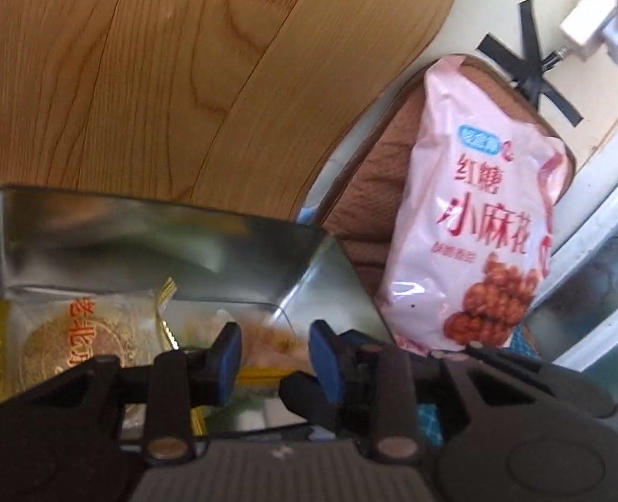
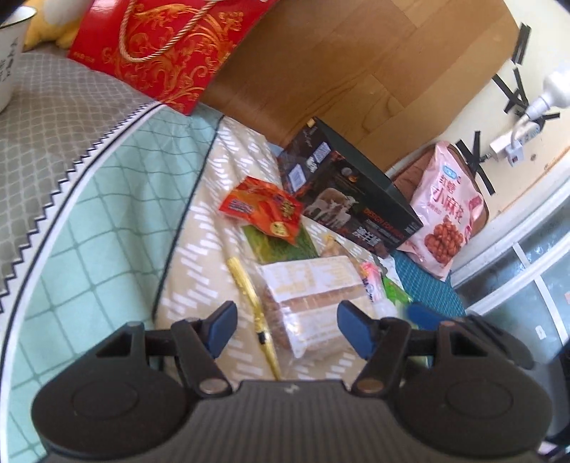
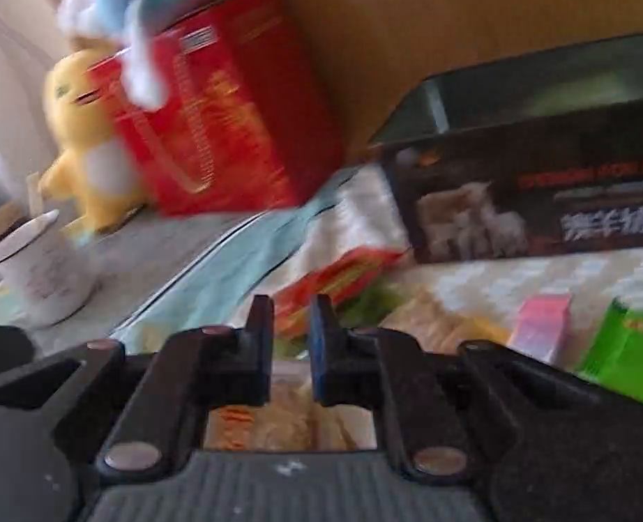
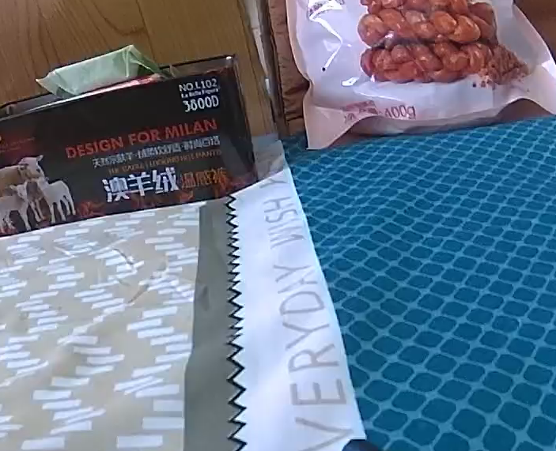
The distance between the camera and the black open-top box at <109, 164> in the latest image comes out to 14.7 inches.
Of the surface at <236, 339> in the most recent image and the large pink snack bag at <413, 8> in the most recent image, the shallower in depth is the surface at <236, 339> in the most recent image.
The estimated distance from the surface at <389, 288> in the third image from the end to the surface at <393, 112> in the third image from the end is 11.7 inches.
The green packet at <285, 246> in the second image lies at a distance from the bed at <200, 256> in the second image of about 3.4 inches.
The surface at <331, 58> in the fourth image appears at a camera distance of 17.0 inches.
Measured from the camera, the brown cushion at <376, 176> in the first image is 12.1 inches away.
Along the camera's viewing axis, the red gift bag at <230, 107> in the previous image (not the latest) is 16.9 inches out.
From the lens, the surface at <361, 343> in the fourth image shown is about 8.7 inches away.
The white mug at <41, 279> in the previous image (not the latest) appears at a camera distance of 17.2 inches.
